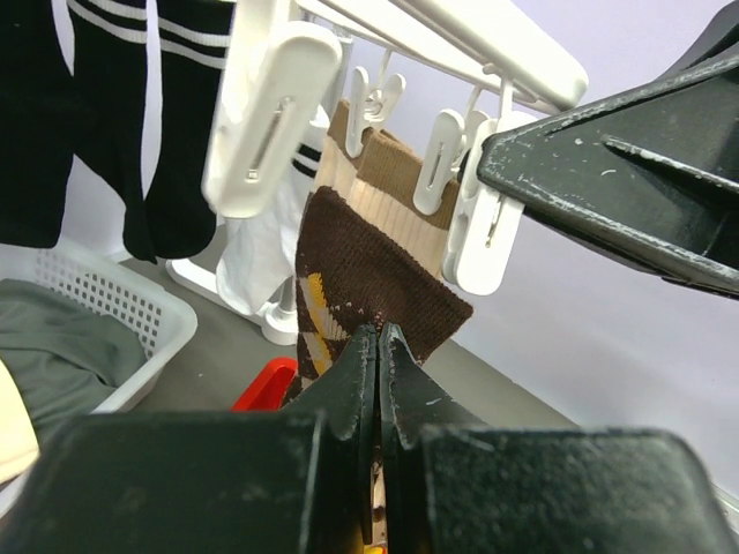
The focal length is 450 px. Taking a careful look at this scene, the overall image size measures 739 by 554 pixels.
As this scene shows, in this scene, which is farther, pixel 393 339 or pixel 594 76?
pixel 594 76

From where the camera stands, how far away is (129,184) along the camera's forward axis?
16.27 inches

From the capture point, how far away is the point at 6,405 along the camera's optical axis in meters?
0.360

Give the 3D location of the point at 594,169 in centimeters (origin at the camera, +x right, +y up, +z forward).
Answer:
(6.2, 3.1, 12.7)

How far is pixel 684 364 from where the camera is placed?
57.5 centimetres

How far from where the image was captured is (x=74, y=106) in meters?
0.381

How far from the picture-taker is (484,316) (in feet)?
2.270

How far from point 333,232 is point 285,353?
462mm

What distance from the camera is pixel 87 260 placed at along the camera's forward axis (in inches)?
18.87

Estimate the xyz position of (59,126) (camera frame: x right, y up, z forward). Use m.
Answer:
(-0.274, 0.131, 0.387)

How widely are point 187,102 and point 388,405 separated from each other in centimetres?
38.8

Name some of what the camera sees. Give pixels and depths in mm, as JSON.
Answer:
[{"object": "tan sock", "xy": [371, 173], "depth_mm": 253}, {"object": "brown sock", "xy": [375, 278], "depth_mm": 151}]

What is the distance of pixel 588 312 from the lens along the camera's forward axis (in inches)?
24.49

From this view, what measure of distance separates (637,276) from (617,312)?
0.059 meters

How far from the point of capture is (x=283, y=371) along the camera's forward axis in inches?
18.73

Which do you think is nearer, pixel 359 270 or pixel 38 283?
pixel 359 270

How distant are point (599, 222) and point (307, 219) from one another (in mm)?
94

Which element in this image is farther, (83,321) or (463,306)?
(83,321)
